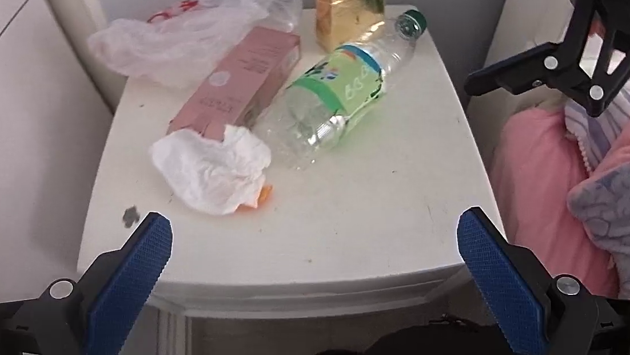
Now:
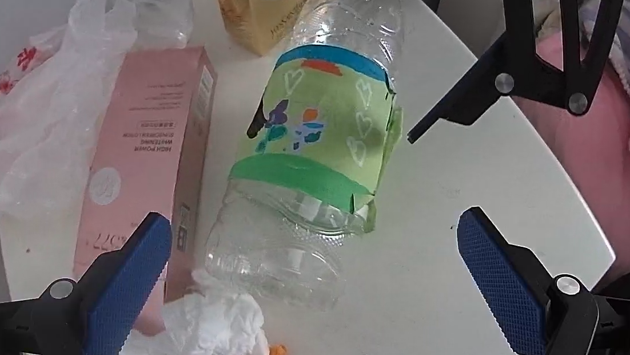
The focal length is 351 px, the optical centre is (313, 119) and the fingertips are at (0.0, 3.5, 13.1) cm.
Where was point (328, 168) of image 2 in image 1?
[332, 91]
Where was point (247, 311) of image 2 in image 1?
[263, 151]
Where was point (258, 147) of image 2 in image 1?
[310, 77]
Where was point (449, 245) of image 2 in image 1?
[388, 181]
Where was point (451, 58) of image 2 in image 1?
[438, 89]
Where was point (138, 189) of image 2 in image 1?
[237, 84]
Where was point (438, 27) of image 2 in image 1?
[438, 71]
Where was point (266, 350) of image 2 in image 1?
[261, 184]
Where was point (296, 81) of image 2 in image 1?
[335, 56]
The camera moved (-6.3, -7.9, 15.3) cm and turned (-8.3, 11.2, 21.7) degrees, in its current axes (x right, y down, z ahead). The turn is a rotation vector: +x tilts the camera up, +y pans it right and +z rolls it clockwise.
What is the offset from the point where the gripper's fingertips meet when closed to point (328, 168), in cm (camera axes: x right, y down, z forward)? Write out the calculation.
Same point in image 1: (332, 91)
Lens distortion: small
Corrected for the turn = (332, 91) rotated by (8.3, -11.2, -21.7) degrees = (242, 47)
Shift in y = 47 − 168 = -121 px
Pixels from centre = 47 − 119 = -72 px
Depth = (focal length × move down − pixels from centre × move ahead) / shift = (351 × (-7.9) − (-72) × 15.3) / (-121) = (-2772.9 − (-1101.6)) / (-121) = -1671.3 / (-121) = 13.8 cm
Right of the camera = (x − centre x) × depth / focal length = (328 − 313) × 13.8 / 351 = 0.6 cm
Down from the camera = (y − centre y) × depth / focal length = (168 − 119) × 13.8 / 351 = 1.9 cm
Offset = (right, down, depth) − fingertips = (0.6, 1.9, 13.8) − (0.0, 3.5, 13.1) = (0.6, -1.6, 0.7) cm
Would closing now pinch that exact spot? maybe
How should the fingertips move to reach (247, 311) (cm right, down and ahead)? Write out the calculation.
Same point in image 1: (263, 151)
Lens distortion: too large to triangulate
Depth ≈ 14.9 cm
Right of the camera ≈ -3.2 cm
Down from the camera ≈ 9.3 cm
Offset = (right, down, depth) − fingertips = (-3.2, 9.3, 14.9) − (0.0, 3.5, 13.1) = (-3.2, 5.8, 1.8) cm
Would closing now pinch that exact spot? no
